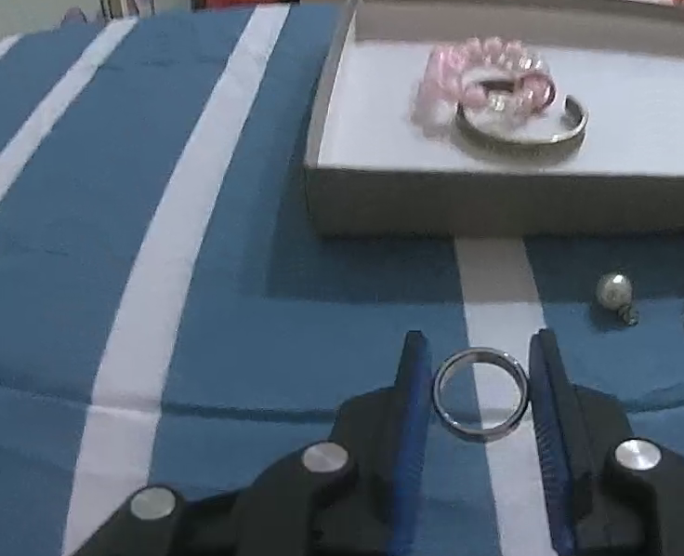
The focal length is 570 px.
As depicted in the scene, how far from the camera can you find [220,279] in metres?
0.22

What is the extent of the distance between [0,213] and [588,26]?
1.243 ft

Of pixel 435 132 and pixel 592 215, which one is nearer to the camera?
pixel 592 215

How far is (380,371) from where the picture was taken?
186 mm

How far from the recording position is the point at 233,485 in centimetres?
16.3

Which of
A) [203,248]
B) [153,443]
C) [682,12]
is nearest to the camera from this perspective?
[153,443]

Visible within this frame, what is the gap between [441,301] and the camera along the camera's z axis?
0.667ft

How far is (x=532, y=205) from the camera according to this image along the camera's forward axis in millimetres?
207

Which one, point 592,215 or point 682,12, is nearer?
point 592,215

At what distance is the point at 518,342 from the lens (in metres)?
0.19

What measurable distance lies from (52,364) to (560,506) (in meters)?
0.19

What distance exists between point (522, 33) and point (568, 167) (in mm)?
142

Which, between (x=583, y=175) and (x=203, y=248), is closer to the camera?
(x=583, y=175)

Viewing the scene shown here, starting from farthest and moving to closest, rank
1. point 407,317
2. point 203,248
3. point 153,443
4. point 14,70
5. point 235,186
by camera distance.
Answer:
point 14,70
point 235,186
point 203,248
point 407,317
point 153,443

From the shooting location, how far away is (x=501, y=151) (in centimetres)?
25.6

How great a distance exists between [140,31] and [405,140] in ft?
0.86

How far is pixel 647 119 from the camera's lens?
10.79 inches

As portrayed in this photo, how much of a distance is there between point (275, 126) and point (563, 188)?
15.5 centimetres

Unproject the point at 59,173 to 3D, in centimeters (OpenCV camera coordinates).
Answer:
(-15.5, -5.0, 27.8)

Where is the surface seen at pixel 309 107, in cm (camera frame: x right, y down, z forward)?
(-1.9, -9.1, 30.0)

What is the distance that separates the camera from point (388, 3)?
1.138 feet

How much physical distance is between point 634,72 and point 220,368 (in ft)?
0.98

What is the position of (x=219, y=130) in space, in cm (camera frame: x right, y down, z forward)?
(-6.7, -7.5, 29.2)
